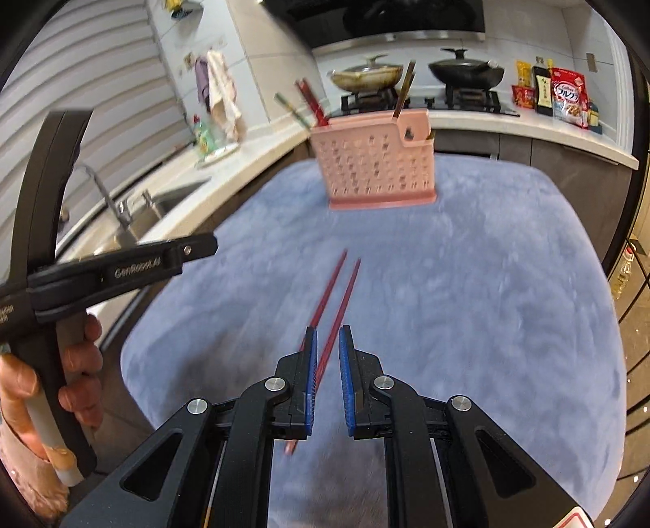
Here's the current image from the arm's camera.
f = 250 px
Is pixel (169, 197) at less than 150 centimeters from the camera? Yes
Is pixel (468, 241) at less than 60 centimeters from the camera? Yes
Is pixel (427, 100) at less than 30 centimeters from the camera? No
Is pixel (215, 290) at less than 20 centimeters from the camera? No
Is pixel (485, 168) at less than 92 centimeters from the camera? Yes
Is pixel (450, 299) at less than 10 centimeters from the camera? No
